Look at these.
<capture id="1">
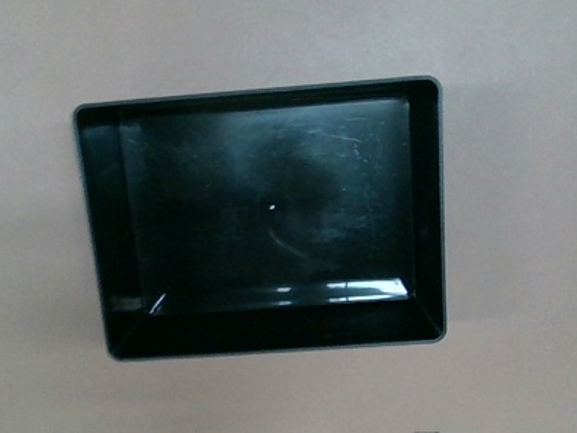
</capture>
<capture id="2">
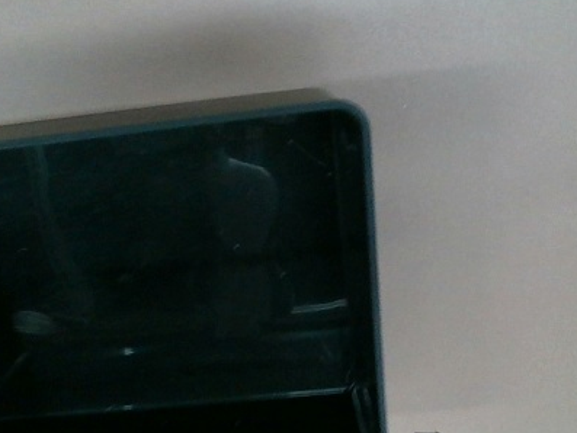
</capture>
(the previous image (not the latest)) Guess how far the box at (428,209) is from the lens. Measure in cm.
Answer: 55.3 centimeters
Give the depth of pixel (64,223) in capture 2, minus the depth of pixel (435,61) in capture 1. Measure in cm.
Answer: -19.7 centimeters
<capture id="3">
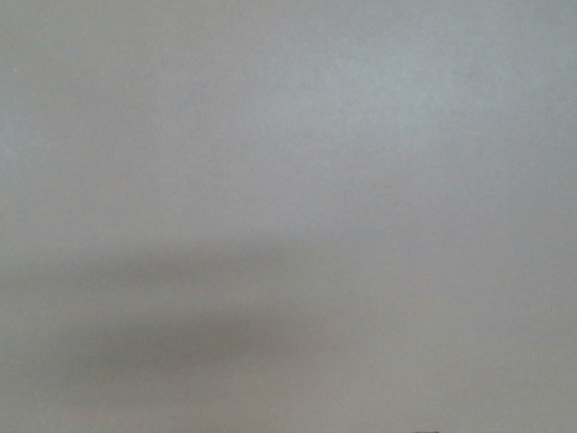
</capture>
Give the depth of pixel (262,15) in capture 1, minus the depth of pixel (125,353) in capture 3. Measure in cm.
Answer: -9.1 centimeters
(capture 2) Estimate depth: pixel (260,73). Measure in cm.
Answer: 34.5 centimeters
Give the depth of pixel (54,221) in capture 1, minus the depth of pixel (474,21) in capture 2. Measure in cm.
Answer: 29.1 centimeters
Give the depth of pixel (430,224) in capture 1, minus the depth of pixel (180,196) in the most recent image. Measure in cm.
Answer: -9.1 centimeters
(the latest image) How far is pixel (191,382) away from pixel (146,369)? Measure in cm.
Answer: 5.6 centimeters
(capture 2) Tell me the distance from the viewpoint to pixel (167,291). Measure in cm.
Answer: 39.6 centimeters
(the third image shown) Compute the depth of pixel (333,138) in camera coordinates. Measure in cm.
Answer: 63.2 centimeters
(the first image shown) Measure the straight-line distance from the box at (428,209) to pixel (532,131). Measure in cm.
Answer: 14.5 centimeters
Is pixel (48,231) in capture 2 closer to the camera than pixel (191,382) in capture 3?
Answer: yes
